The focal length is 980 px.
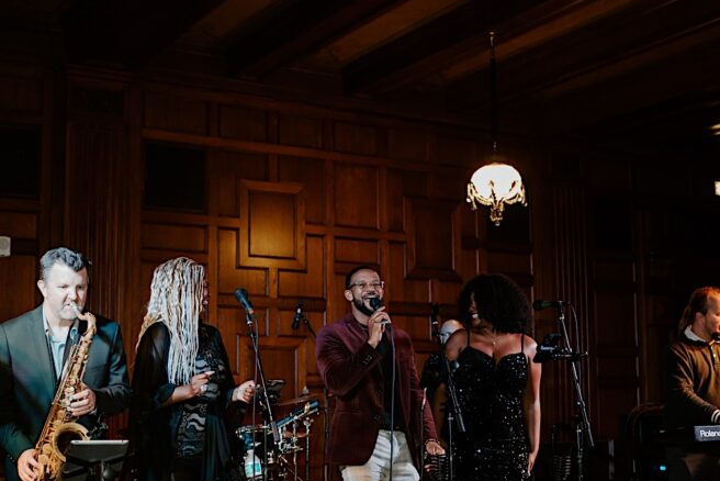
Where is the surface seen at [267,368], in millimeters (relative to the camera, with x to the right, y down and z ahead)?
(-719, 991, 7545)

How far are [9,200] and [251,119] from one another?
2.01 m

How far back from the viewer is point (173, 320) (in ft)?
13.2

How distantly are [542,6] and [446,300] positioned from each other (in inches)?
112

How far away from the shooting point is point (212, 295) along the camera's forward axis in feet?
24.4

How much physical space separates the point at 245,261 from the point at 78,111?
168cm

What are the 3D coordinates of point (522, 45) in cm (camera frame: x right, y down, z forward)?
(123, -147, 756)

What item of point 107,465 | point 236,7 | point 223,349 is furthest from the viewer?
point 236,7

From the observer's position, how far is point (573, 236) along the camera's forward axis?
30.0ft

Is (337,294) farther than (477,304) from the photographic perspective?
Yes

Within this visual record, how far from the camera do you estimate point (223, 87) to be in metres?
7.67

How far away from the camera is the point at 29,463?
136 inches

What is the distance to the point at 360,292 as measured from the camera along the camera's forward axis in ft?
14.2

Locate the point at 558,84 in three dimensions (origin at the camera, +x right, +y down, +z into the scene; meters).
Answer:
(1.63, -1.29, 8.25)

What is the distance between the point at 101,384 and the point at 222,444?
1.91 feet

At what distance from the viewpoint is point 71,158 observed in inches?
274

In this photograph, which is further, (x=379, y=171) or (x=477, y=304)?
(x=379, y=171)

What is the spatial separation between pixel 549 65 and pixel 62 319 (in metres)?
5.20

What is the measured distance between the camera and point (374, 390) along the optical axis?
13.8 ft

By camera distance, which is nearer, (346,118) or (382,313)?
(382,313)

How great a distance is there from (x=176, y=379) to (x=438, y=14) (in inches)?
159

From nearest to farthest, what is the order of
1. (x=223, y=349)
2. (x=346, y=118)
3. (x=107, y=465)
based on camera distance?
(x=107, y=465), (x=223, y=349), (x=346, y=118)

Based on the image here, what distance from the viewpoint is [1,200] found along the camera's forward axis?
6.79 meters
